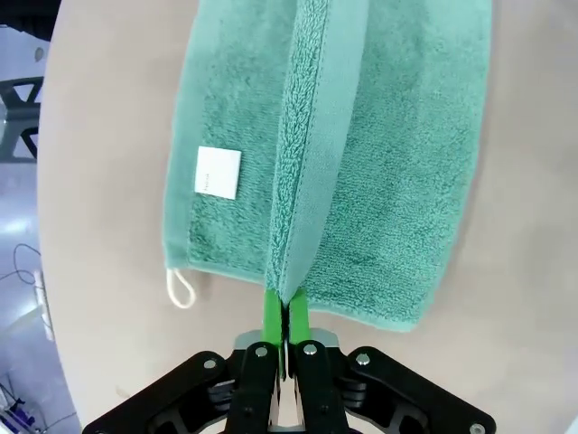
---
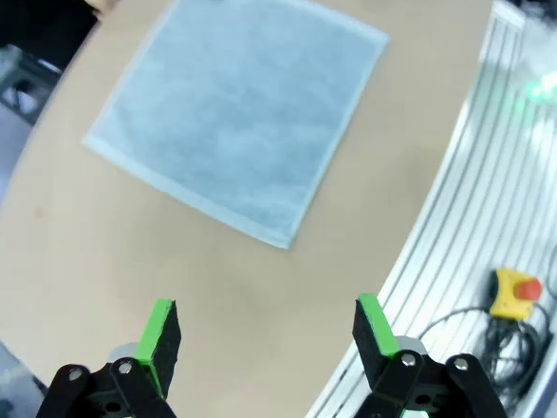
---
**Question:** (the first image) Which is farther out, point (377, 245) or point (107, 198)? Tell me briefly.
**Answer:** Farther: point (107, 198)

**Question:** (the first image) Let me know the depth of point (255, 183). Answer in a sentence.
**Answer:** It's 20.2 cm away.

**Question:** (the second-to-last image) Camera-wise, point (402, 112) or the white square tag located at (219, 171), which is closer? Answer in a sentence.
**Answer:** That would be point (402, 112).

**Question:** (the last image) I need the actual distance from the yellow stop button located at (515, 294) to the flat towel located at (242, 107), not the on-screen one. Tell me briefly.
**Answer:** About 51.3 cm apart.

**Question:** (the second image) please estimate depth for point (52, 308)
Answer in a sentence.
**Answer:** I'd say 43.4 cm.

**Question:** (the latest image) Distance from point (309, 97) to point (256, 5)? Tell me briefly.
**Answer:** ~18.1 cm

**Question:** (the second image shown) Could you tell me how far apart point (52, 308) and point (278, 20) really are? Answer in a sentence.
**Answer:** My estimate is 55.3 cm.

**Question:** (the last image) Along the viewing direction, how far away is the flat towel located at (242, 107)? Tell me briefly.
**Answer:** About 44.4 cm from the camera.

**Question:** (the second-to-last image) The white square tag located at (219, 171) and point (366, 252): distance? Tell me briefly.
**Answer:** About 10.5 cm, straight-line.

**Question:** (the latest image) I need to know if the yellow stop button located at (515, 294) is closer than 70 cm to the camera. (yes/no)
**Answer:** Yes.

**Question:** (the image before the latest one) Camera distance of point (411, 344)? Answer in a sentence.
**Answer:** I'd estimate 21.2 cm.

